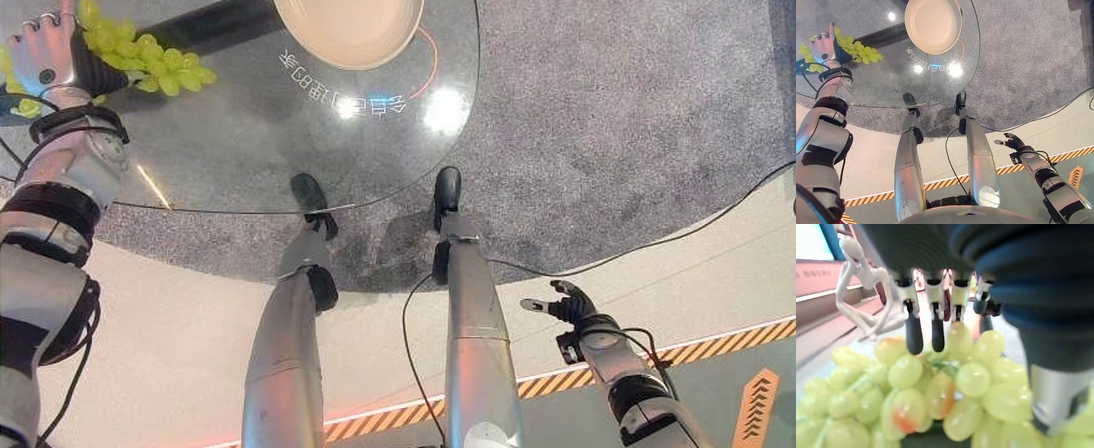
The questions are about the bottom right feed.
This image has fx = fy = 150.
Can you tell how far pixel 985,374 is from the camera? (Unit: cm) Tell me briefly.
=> Approximately 11.5 cm.
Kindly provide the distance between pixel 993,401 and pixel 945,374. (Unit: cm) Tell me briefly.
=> Around 4.2 cm, point to point.
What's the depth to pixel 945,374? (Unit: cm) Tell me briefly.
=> I'd estimate 12.3 cm.
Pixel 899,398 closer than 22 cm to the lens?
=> Yes.
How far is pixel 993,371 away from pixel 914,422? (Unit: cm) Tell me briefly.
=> That's roughly 7.5 cm.
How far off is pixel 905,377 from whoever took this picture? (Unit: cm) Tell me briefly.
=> Roughly 12.0 cm from the viewpoint.
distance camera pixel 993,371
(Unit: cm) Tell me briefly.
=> Approximately 12.2 cm.
